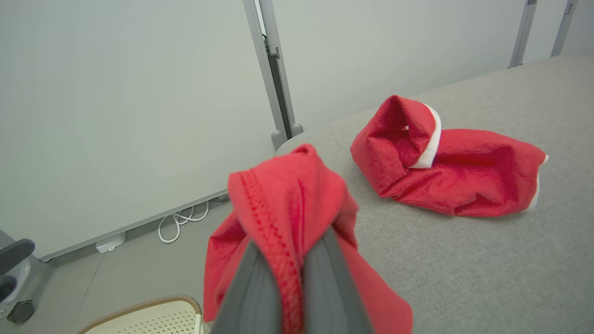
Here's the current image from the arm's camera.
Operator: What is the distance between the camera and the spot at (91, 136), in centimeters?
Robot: The spot at (91, 136) sits about 62.7 centimeters away.
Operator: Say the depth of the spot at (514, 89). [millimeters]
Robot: 453 millimeters or so.
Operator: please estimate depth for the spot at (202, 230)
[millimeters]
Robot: It's roughly 826 millimeters from the lens.
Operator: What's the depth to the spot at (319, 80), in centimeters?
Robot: Maybe 77.5 centimeters.
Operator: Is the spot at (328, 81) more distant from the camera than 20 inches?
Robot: Yep.
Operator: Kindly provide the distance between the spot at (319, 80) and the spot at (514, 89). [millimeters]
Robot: Somewhere around 514 millimeters.
